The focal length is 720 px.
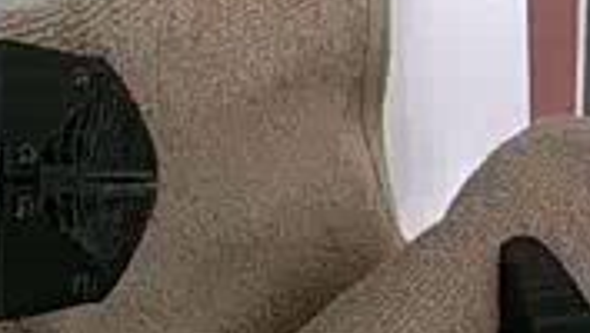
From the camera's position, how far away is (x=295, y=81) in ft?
0.935

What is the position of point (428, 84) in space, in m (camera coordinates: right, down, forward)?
(0.067, -0.041, 0.357)

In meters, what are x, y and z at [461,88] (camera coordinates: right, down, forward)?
(0.091, -0.042, 0.384)

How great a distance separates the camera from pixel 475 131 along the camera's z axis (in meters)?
0.408

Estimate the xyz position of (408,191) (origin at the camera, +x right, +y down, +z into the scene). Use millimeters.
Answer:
(59, 13, 364)

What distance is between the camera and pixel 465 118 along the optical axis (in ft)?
1.294

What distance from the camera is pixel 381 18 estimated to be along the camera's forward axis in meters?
0.301

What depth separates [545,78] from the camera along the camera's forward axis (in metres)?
2.870

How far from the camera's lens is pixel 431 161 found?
0.376m

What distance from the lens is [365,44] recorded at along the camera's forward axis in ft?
0.986

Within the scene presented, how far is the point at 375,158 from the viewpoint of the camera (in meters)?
0.322

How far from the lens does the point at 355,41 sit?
0.297m
